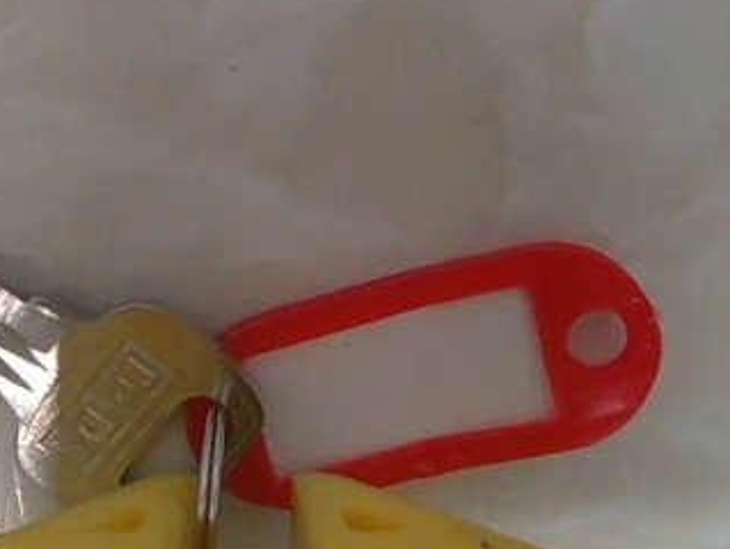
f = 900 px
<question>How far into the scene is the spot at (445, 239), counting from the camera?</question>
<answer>approximately 9.4cm</answer>
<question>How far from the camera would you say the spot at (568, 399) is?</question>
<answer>approximately 10.0cm</answer>
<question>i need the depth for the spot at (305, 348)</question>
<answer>approximately 9.5cm</answer>
